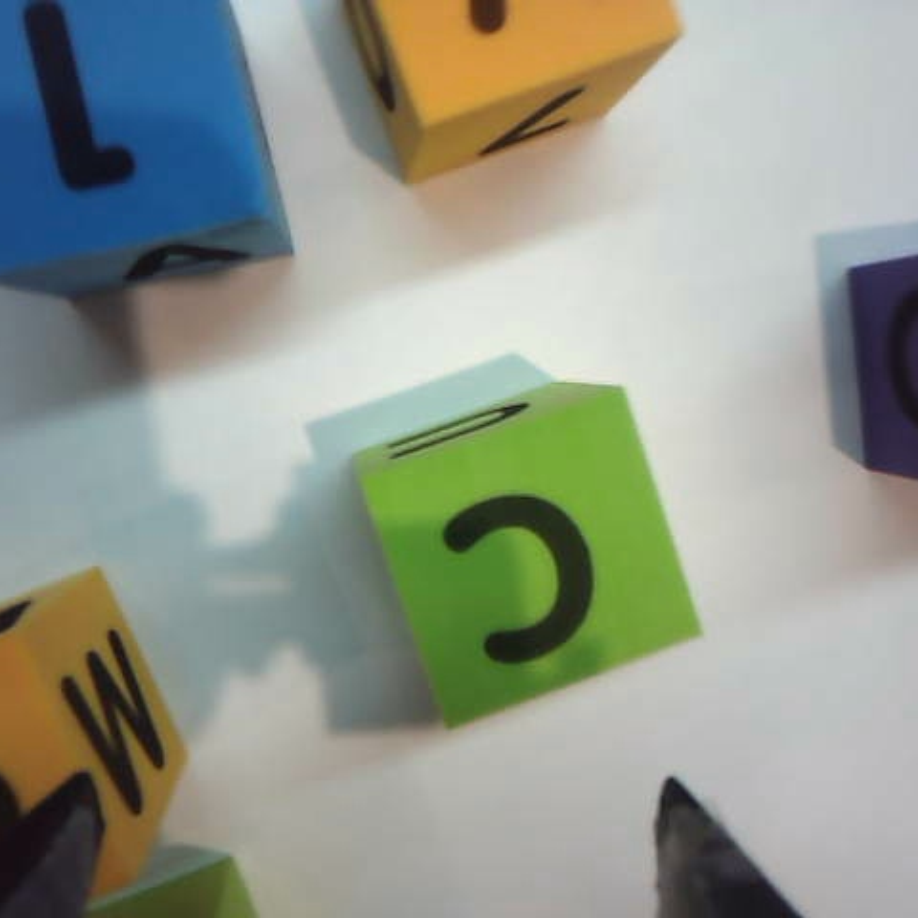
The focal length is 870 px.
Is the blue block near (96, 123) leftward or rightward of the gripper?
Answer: Left, that's it.
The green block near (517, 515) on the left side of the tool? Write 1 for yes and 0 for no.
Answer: 0
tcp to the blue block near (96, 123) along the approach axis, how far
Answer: That'd be 3 inches.
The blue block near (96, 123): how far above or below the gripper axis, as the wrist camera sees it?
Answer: 2 inches up in the tool frame.
